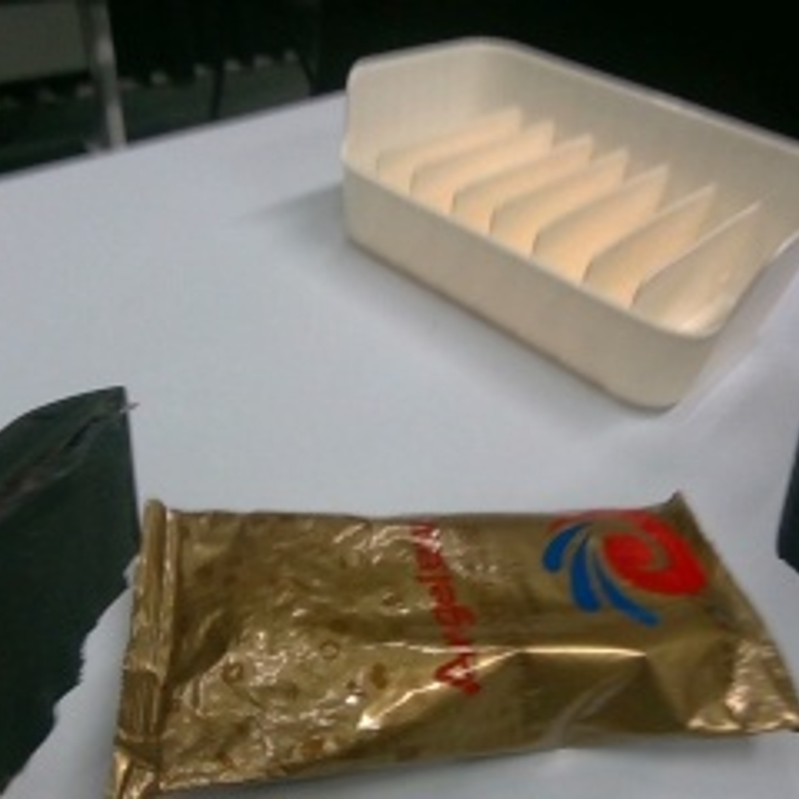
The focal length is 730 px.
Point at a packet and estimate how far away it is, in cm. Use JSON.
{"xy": [351, 640], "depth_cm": 20.1}
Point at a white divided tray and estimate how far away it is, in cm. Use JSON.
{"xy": [600, 211], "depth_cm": 36.3}
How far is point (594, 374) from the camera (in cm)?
33.7
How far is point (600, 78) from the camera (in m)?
0.413
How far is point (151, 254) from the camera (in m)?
0.395
